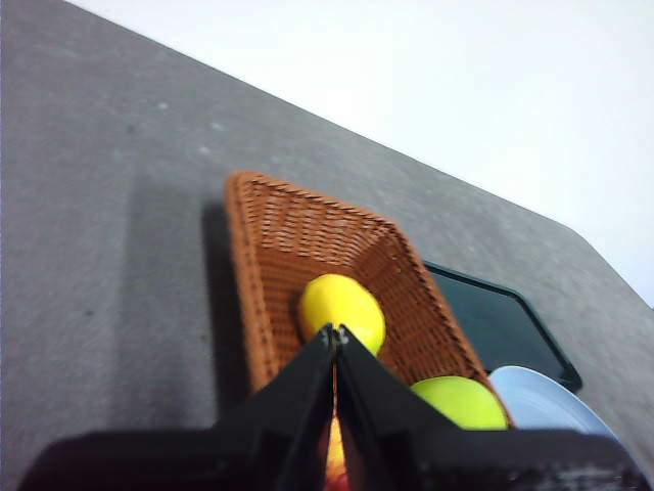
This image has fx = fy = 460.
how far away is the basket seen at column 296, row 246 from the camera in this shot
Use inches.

17 in

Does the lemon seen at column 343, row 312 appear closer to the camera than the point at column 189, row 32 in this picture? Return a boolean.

true

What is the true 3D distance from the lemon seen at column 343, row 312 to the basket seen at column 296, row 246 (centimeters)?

13 cm

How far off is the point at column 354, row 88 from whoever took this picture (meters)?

0.79 m

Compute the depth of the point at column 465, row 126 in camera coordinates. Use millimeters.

892 mm

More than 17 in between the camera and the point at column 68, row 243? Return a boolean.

false

